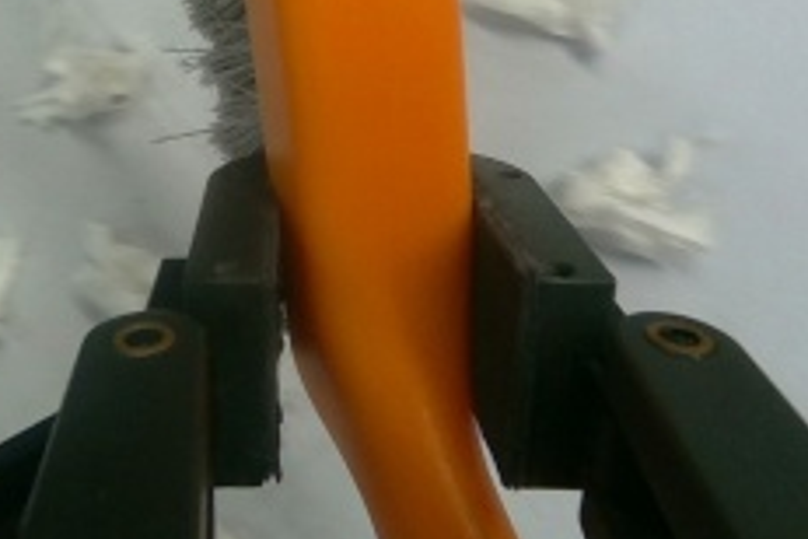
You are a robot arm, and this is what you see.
Of the hand brush and the scattered white paper scraps, nearest the camera position is the hand brush.
The scattered white paper scraps has a width of thirty-three millimetres.
